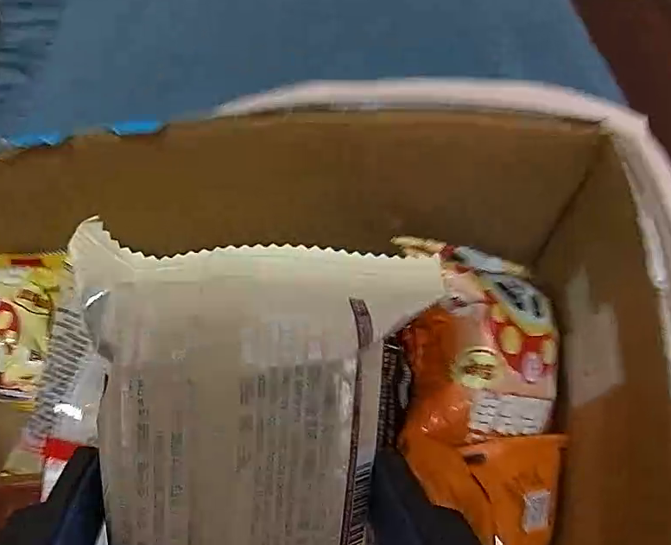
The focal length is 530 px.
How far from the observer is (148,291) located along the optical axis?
9.1 centimetres

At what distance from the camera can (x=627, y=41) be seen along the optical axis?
130.3 cm

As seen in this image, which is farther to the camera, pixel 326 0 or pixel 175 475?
pixel 326 0

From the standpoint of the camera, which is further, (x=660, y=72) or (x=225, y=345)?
(x=660, y=72)

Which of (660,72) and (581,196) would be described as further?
(660,72)

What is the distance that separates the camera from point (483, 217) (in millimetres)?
209

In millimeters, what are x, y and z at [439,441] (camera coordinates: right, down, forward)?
(35, 54, 166)

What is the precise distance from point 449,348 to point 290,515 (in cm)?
10.3

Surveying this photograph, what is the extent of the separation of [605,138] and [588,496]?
4.89 inches

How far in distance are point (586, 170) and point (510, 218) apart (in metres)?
0.040

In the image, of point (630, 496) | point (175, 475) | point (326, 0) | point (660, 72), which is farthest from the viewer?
point (660, 72)

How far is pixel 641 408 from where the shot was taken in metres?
0.147

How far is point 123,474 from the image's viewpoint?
8.5 centimetres

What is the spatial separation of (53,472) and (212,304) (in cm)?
14.3

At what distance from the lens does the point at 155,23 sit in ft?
2.856

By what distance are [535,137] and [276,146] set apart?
87 millimetres

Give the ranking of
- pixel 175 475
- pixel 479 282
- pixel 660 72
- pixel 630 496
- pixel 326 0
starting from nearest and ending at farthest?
pixel 175 475, pixel 630 496, pixel 479 282, pixel 326 0, pixel 660 72

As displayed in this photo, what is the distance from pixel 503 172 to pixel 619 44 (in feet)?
4.946

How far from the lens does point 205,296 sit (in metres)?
0.092

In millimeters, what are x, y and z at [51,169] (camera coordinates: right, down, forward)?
(-105, -41, 178)

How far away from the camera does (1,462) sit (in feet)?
0.699

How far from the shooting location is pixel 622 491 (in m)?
0.148

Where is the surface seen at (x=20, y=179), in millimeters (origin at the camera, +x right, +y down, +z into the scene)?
(-122, -40, 182)
